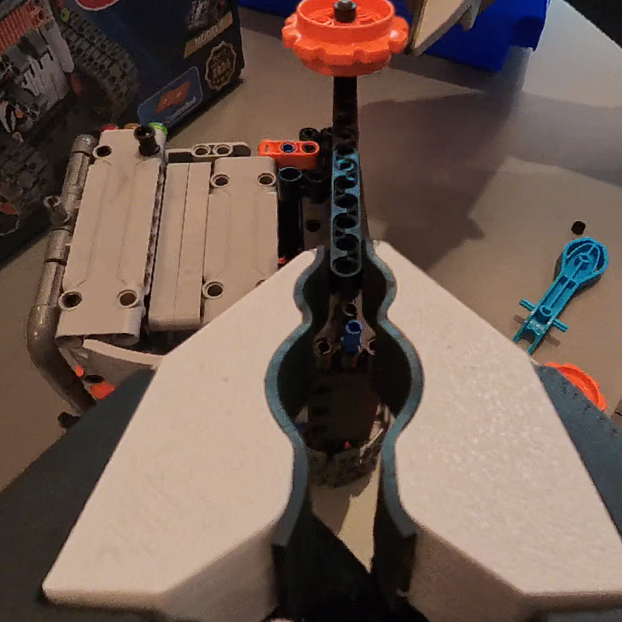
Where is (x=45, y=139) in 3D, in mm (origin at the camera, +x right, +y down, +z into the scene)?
(-131, -87, 312)

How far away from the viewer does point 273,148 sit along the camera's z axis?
23.1cm

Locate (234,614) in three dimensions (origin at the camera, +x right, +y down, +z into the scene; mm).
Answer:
(-9, 35, 70)

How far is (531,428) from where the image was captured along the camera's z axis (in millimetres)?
81

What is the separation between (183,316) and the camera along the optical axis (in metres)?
0.189

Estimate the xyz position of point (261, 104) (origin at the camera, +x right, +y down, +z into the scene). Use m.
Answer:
(-0.031, -0.142, 0.413)

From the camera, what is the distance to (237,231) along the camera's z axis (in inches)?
8.19

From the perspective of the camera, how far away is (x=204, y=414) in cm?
8.7

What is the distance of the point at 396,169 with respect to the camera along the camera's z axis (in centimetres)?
38.5

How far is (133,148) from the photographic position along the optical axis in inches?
8.69

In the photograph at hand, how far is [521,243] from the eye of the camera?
0.354m

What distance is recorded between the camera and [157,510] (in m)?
0.073
